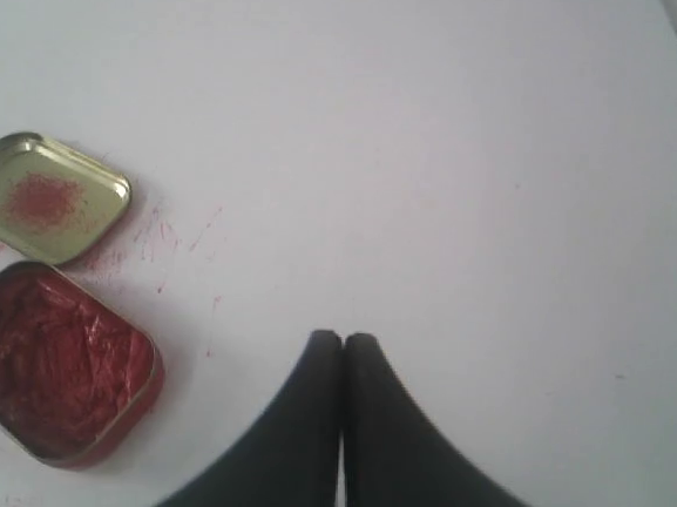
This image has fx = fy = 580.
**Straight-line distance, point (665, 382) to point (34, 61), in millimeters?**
560 millimeters.

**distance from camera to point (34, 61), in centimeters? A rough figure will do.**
53 centimeters.

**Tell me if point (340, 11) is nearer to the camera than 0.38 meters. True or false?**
False.

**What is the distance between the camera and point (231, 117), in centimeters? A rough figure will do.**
48 centimeters.

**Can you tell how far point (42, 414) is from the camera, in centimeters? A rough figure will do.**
34 centimeters.

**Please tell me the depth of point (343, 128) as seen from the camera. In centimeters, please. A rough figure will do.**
47 centimeters.

